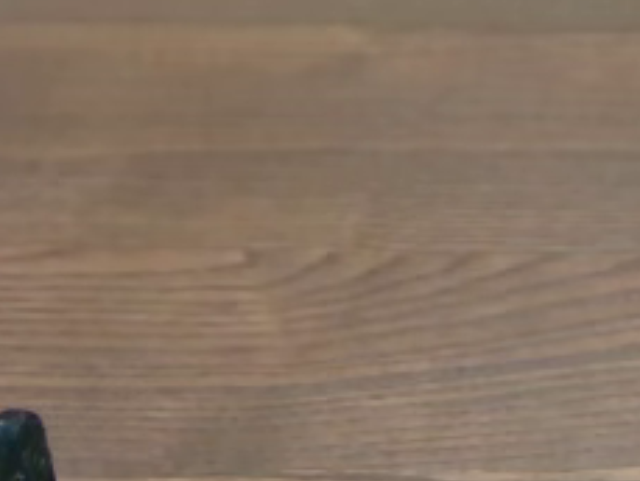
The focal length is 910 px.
Of pixel column 613, row 99 and pixel column 152, row 12, which has the smaller depth?
=> pixel column 613, row 99
how far away is pixel column 554, row 373 from the camera in this shot
In mm, please. Digits only.
=> 337
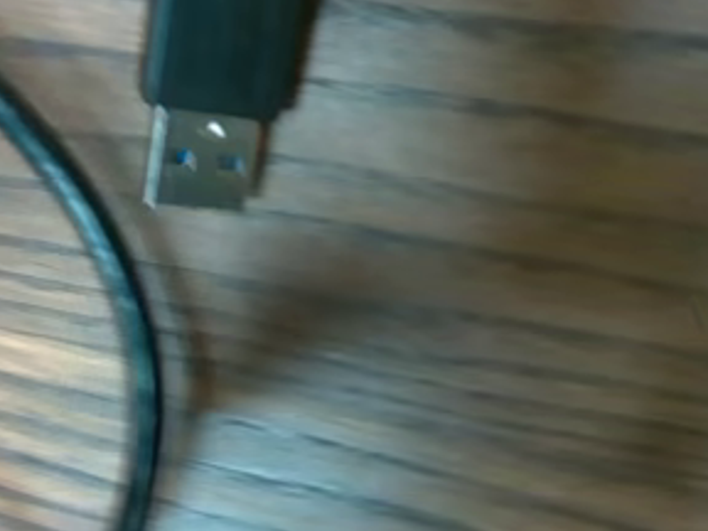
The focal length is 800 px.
how far away is pixel column 483, row 517 from the camera in this shot
In mm, please. Digits only.
=> 116
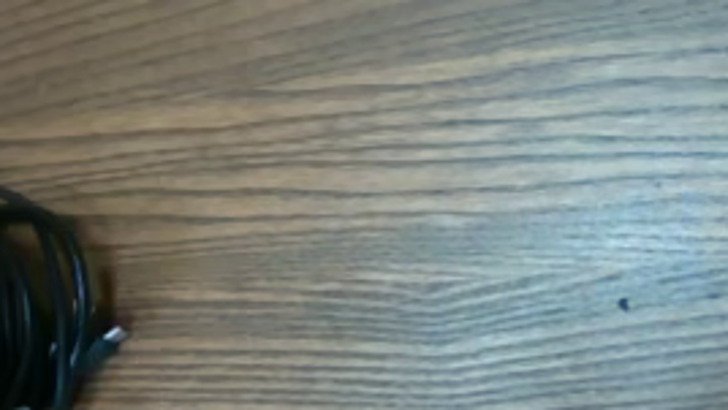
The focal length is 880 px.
how far away is pixel column 267, row 256 from the camera in this shot
In mm, please. Digits only.
=> 304
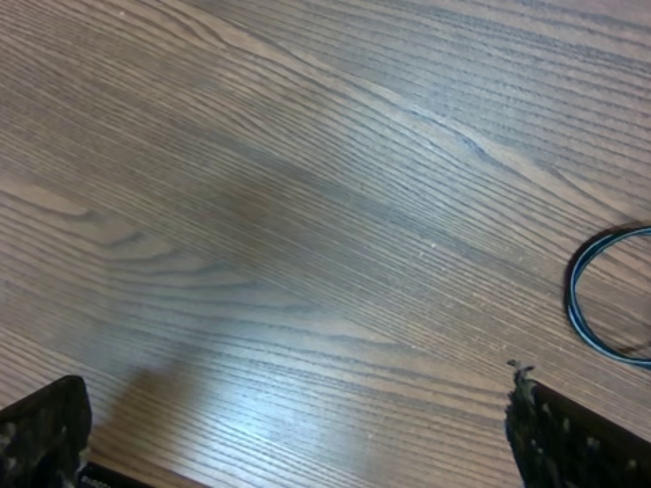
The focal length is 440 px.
how far away is pixel column 95, row 305 from the camera in this shot
In mm, please. Digits only.
=> 332
